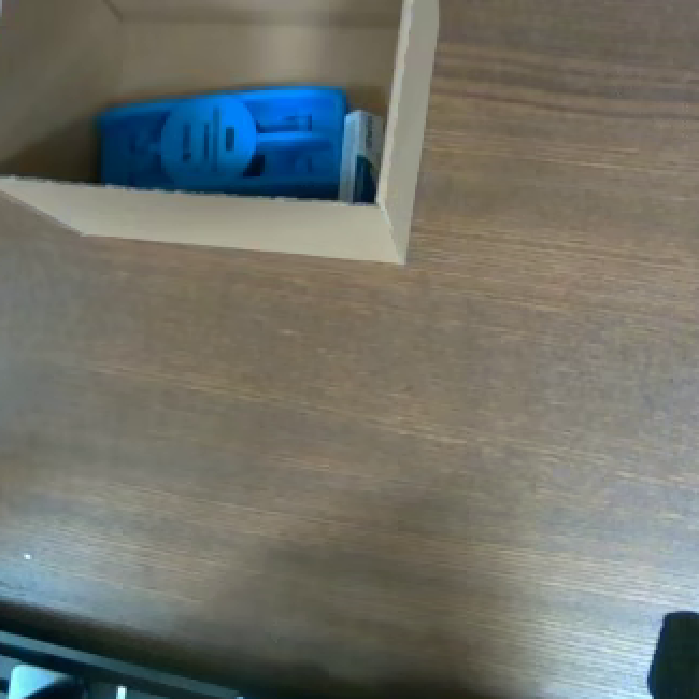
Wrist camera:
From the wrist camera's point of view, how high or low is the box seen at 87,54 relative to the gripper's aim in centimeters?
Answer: 7.8 cm up
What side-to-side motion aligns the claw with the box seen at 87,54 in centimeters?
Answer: 13.6 cm to the left
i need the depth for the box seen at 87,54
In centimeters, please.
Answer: 39.2 cm
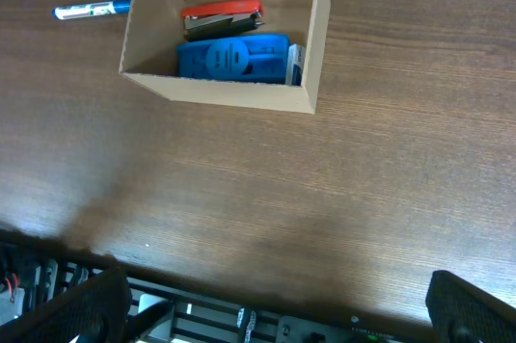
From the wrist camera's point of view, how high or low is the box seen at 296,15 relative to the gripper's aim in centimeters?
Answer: 8.3 cm up
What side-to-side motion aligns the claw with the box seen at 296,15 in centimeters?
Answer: 1.8 cm to the right
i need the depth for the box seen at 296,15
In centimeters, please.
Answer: 38.5 cm
